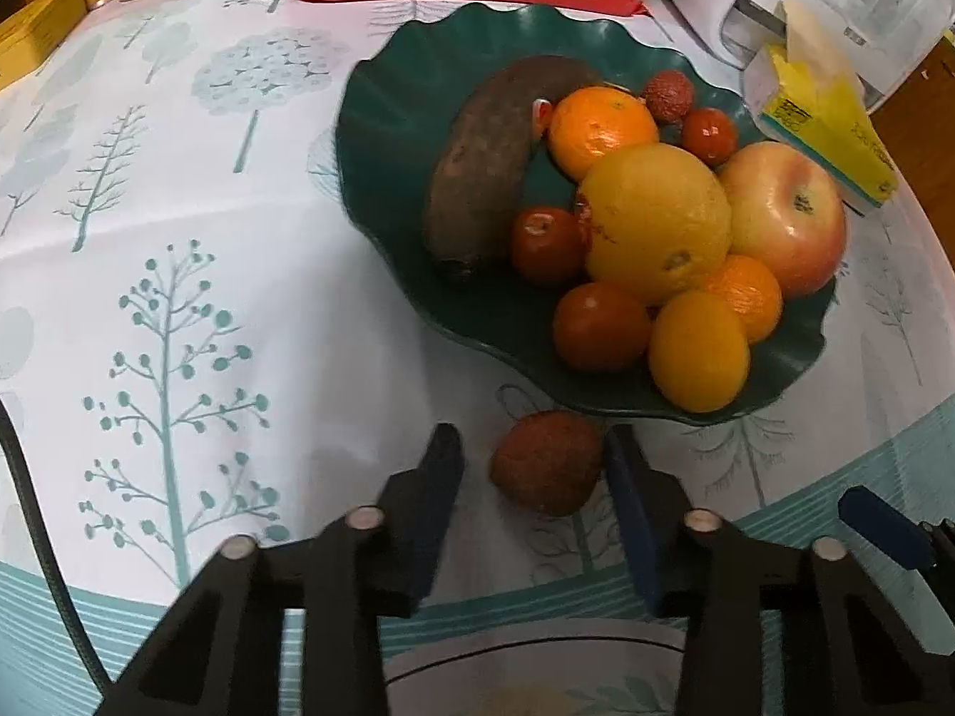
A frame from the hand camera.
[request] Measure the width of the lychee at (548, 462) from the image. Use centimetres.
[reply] About 2.8 centimetres, judging by the image.
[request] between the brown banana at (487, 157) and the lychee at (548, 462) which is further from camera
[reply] I think the brown banana.
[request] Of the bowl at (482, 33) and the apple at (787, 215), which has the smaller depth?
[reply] The apple is closest.
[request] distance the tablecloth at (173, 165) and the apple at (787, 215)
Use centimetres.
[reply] It's about 25.8 centimetres.
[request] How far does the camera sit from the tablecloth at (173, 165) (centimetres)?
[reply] About 13.7 centimetres from the camera.
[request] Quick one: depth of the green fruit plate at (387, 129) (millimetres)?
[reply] 151 millimetres, roughly.
